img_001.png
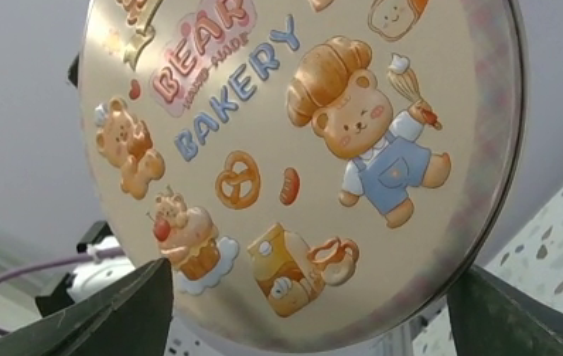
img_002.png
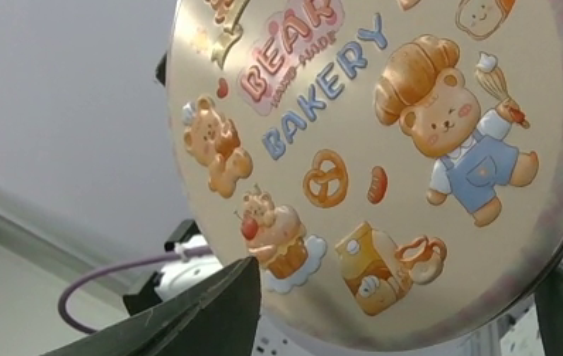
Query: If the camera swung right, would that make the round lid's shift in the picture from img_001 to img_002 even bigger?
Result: No.
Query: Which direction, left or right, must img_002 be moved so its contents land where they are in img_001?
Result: Left.
